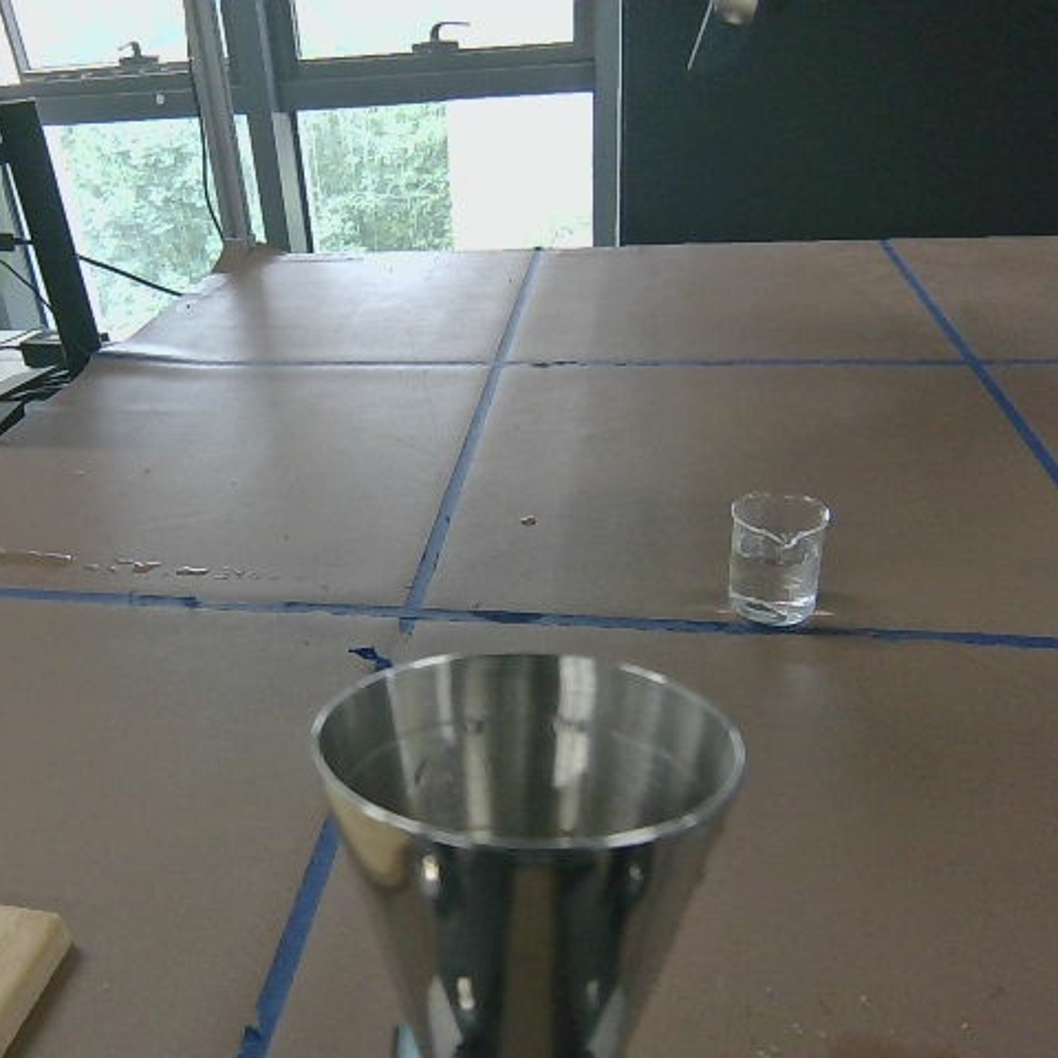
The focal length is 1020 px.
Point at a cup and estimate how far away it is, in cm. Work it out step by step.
Location: (776, 530)
Edge pixels: (730, 555), (818, 563)
Size in the image = sqrt((818 - 730)^2 + (563 - 555)^2) = 88 px
Physical size ≈ 4.5 cm
Distance from the camera = focal length * physical size / size in the image = 1020 * 4.5 / 88 = 52.2 cm
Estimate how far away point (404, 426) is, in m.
0.820
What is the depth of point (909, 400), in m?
0.795
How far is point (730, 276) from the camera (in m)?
1.110
